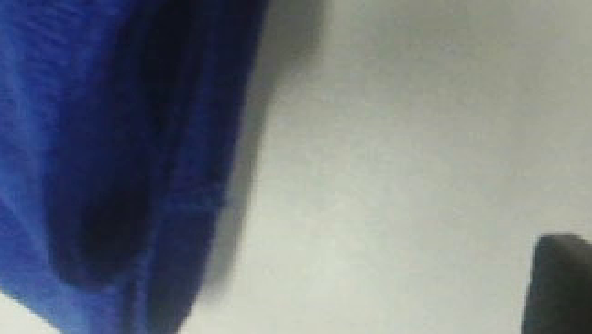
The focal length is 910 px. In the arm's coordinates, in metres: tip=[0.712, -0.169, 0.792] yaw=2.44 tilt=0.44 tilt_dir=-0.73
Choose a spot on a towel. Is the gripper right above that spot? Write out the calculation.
Towel: pixel (28, 48)
Where the gripper would land: (345, 181)
Gap right in the picture ≈ -0.031 m
Gap up in the picture ≈ 0.031 m
Picture right, in the arm's axes = (cos(yaw), sin(yaw)) = (cos(2.44), sin(2.44)) = (-0.764, 0.645)
Picture up, in the arm's axes = (-sin(yaw), cos(yaw)) = (-0.645, -0.764)
Move = gap right × picture right + gap up × picture up = -0.031 × (-0.764, 0.645) + 0.031 × (-0.645, -0.764) = (0.004, -0.044) m
Target = tip + move = (0.712, -0.169) + (0.004, -0.044) = (0.716, -0.213) m
Length of the move = √(0.004² + (-0.044)²) = 0.044 m
Lined up (within 0.02 m)? 0.044 ≥ 0.02, so no
